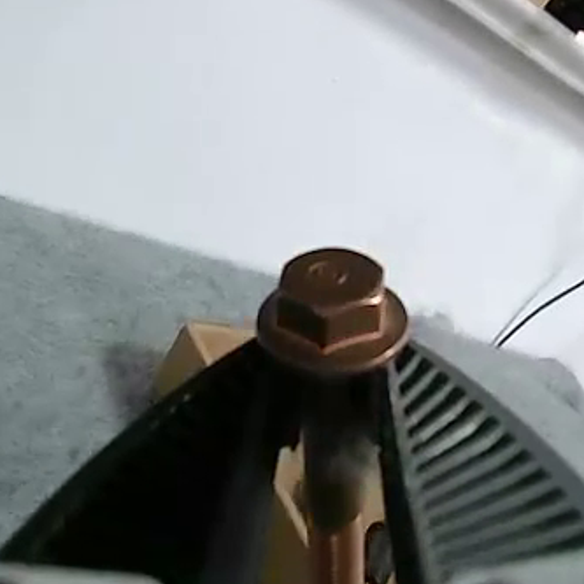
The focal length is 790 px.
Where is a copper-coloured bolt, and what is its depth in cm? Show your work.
Pixel: (332, 320)
Opposite edges: (260, 312), (404, 312)
Size in the image = 404 - 260 = 144 px
Actual size ~ 2.2 cm
Depth = focal length * actual size / size in the image = 790 * 2.2 / 144 = 12.1 cm
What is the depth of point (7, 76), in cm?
42.7
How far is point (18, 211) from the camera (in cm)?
45.6
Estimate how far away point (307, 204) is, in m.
0.566
